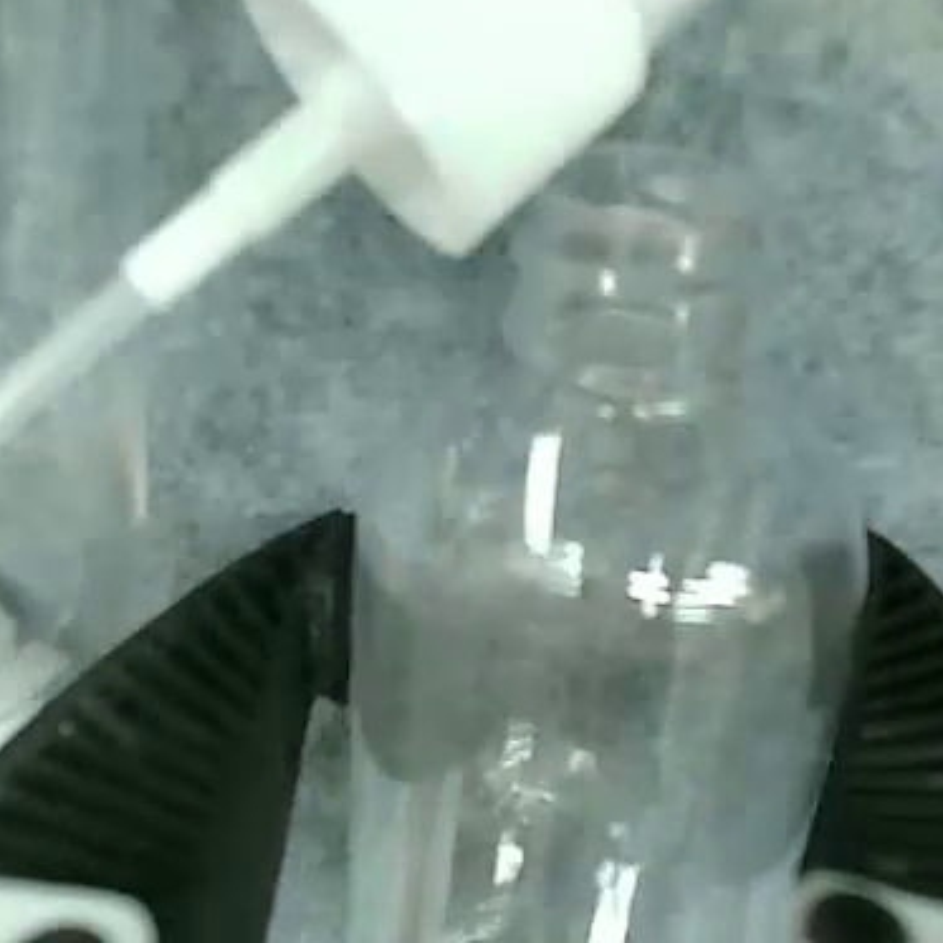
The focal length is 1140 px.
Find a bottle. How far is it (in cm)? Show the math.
Position in the image: (610, 590)
Opposite edges: (361, 542), (862, 547)
Apparent size = √((862 - 361)² + (547 - 542)²) = 501 px
Actual size ≈ 4.8 cm
Depth = focal length · actual size / apparent size = 1140 · 4.8 / 501 = 10.9 cm
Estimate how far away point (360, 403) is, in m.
0.113
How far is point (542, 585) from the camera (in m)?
0.104
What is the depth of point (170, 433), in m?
0.116
